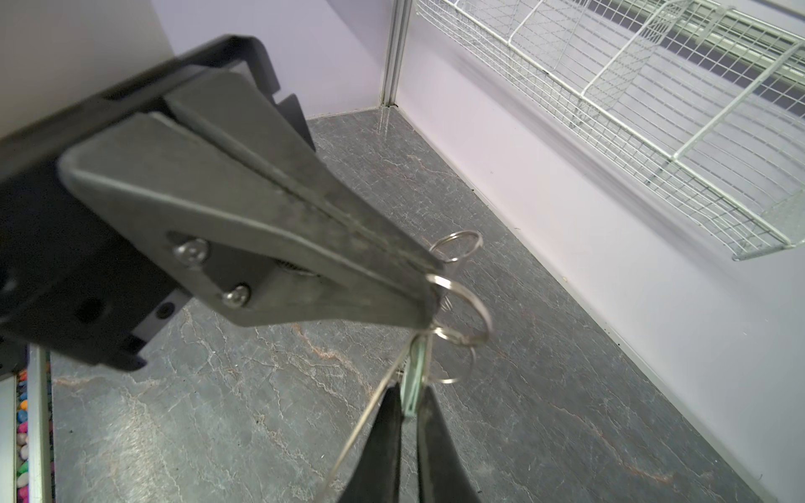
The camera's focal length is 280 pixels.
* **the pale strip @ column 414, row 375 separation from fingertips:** 1.6 centimeters.
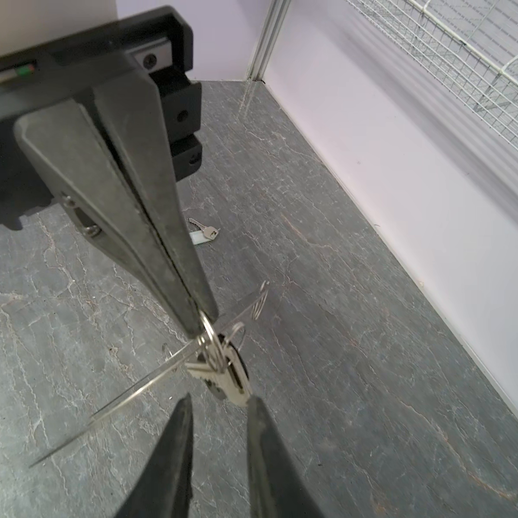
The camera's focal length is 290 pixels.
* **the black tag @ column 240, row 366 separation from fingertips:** 1.6 centimeters.
